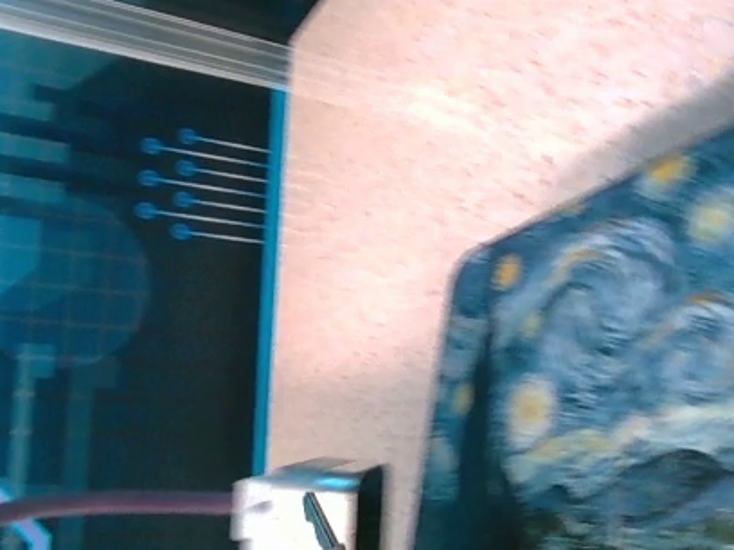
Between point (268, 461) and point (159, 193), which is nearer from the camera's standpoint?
point (268, 461)

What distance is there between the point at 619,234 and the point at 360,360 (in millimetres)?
343

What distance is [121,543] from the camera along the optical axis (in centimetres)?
71.0

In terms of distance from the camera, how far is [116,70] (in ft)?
2.567

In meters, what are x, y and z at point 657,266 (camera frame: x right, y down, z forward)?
(0.077, -0.002, 0.188)

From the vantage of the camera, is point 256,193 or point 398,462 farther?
point 256,193

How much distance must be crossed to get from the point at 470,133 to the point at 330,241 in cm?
21.6

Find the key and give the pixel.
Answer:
[317,523]

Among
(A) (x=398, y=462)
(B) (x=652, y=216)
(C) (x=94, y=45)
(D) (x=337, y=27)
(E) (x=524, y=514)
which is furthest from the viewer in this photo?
(C) (x=94, y=45)

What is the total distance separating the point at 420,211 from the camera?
0.473 metres

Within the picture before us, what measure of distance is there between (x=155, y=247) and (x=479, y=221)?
0.471 meters

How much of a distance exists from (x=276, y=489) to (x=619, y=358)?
3.95 inches

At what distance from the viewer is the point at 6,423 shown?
684 mm

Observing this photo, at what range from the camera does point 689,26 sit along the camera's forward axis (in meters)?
0.287

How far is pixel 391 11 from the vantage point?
55.6cm

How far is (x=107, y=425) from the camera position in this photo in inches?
28.49

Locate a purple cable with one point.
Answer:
(107, 505)

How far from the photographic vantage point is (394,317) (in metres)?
0.487

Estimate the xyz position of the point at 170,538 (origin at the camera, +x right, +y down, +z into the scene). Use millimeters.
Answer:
(-211, 282, 731)
